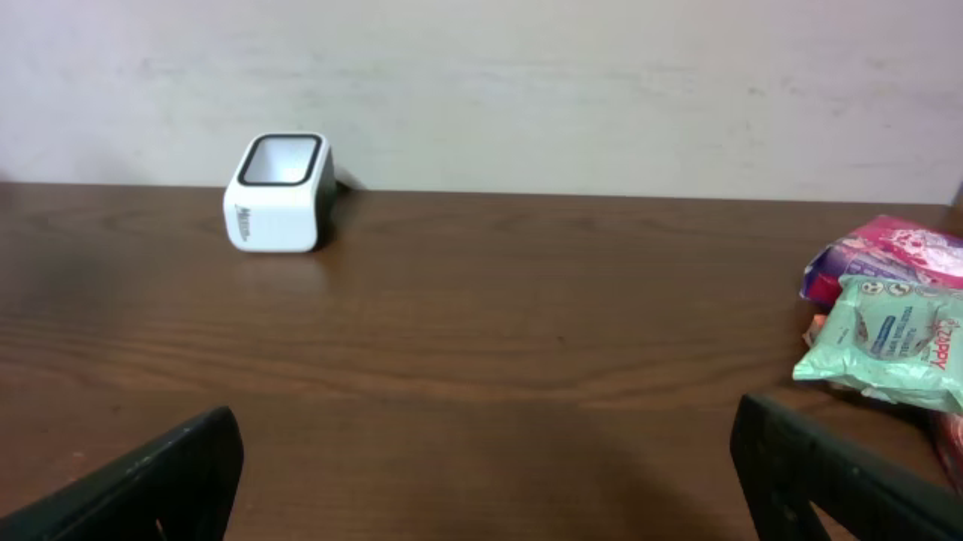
How far laterally do the gripper fingers have to travel to be aligned with the mint-green pack at [888, 344] (inches)? Answer in a sentence. The horizontal offset in the image from the tool tip to the mint-green pack at [888, 344] is 10.1 inches to the right.
How far left or right should I steer the arm to line up with the pink pack at [888, 256] (inches)? Answer in a sentence. I need to move sideways to line up with the pink pack at [888, 256], and the move is 12.9 inches to the right.
Which way to the scanner at [279, 191] from the tool tip, left or right? Answer in a sentence. Relative to my fingers, the scanner at [279, 191] is on my left.
How far ahead of the fingertips is the pink pack at [888, 256], measured along the gripper's pointing direction (inches)? Answer in a sentence. Looking down the gripper's axis, the fingertips are behind the pink pack at [888, 256] by 11.3 inches.
How far must the end effector move forward until its tips are level with the mint-green pack at [888, 344] (inches)? Answer in a sentence. The axial distance from the jaws to the mint-green pack at [888, 344] is 7.4 inches.
